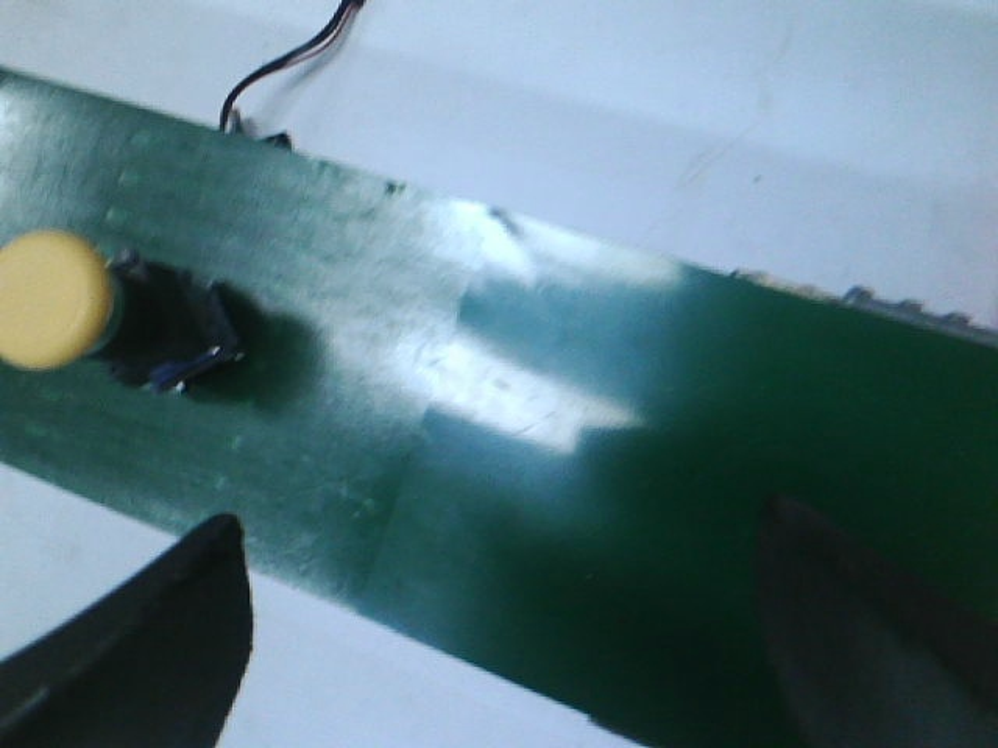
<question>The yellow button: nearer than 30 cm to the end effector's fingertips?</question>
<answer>yes</answer>
